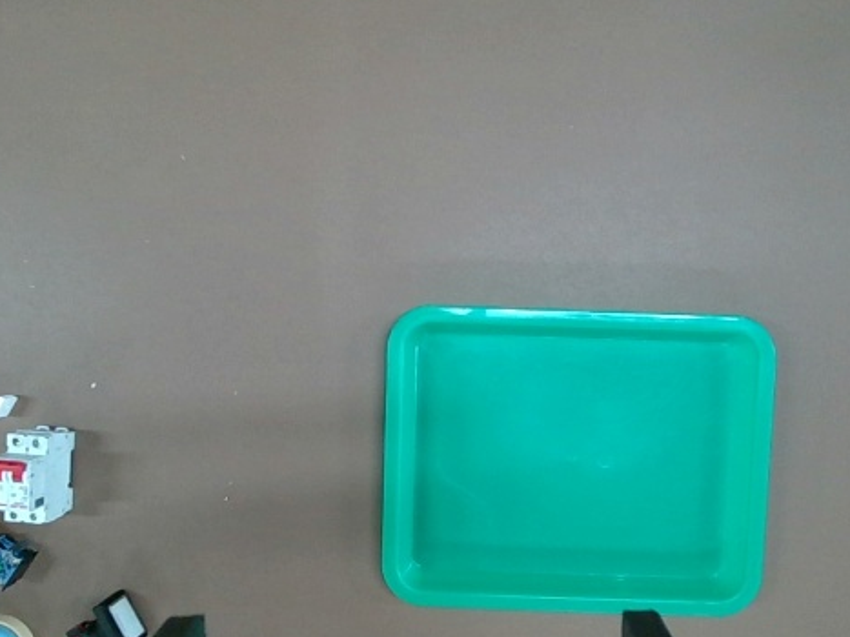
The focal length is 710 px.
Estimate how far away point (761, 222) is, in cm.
61.5
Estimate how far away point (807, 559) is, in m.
0.63
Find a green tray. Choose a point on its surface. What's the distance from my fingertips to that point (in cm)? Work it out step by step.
Where the fingertips would meet: pixel (414, 625), depth: about 16.4 cm
Green tray: pixel (576, 455), depth: about 63.3 cm
Forward = object depth - fingertip depth = 63.3 - 16.4 = 46.9 cm
Right of the fingertips: about 11.4 cm
Down from the fingertips: about 1.9 cm
Straight-line distance = sqrt(forward^2 + right^2 + down^2) = sqrt(46.9^2 + 11.4^2 + 1.9^2) = 48.3 cm
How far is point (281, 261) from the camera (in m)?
0.63
